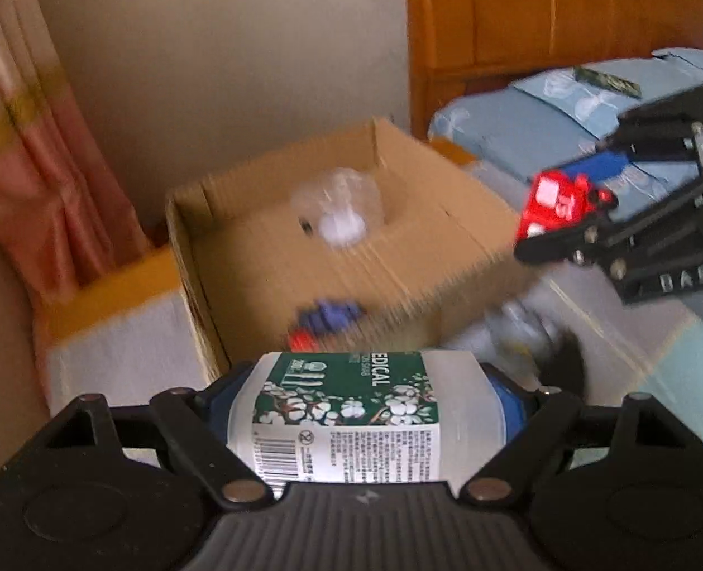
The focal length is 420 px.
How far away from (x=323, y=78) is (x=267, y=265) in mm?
664

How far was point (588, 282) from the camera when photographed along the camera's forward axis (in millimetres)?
306

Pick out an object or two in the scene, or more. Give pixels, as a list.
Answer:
- cotton swab tub [365,413]
- train [559,202]
- box [202,281]

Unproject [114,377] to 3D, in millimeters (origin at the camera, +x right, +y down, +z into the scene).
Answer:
(-200, 79, 299)

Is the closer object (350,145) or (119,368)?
(119,368)

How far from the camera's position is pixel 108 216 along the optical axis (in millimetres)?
609

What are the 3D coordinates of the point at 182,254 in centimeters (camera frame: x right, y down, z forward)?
(-13.1, -2.3, 29.9)

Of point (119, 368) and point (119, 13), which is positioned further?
point (119, 13)

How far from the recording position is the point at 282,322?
0.32m

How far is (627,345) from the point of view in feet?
0.84

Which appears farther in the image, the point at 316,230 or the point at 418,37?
the point at 418,37

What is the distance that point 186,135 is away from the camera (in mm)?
817

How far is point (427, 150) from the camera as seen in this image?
35.7cm

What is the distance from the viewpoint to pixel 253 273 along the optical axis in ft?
1.17

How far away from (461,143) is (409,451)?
2.371 feet

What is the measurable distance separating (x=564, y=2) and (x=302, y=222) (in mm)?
844

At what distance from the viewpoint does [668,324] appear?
0.851 feet

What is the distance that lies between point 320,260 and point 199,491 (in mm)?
306
